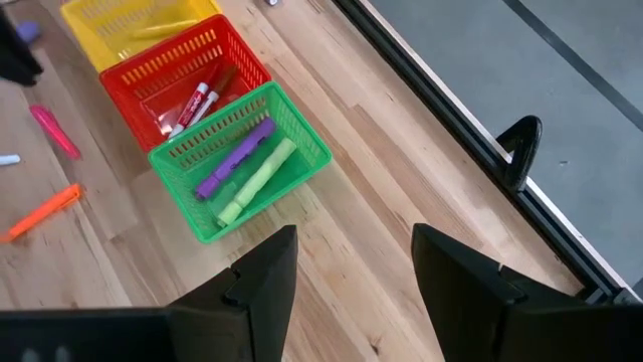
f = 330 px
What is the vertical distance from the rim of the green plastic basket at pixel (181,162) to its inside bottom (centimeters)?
5.4 centimetres.
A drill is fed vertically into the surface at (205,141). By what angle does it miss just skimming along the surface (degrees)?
11 degrees.
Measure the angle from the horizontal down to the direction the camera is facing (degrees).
72 degrees.
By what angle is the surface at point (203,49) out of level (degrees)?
81 degrees.
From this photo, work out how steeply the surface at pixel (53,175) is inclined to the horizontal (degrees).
0 degrees.
